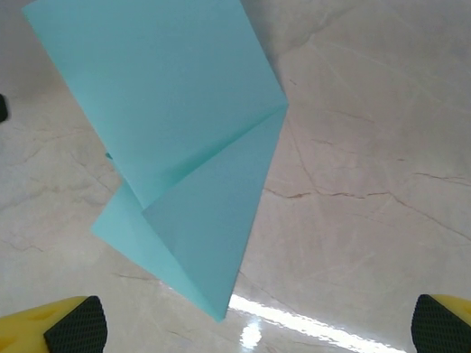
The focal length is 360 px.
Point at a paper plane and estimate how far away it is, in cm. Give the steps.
Position in the image: (176, 116)
Edge pixels: (112, 159), (287, 103)
Span in the image = sqrt((287 - 112)^2 + (159 - 103)^2) = 184 px
Actual span: about 9.6 cm
Depth = focal length * actual span / span in the image = 360 * 9.6 / 184 = 18.8 cm
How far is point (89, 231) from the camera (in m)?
0.244
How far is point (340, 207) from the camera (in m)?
0.186
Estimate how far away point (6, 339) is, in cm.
6.9
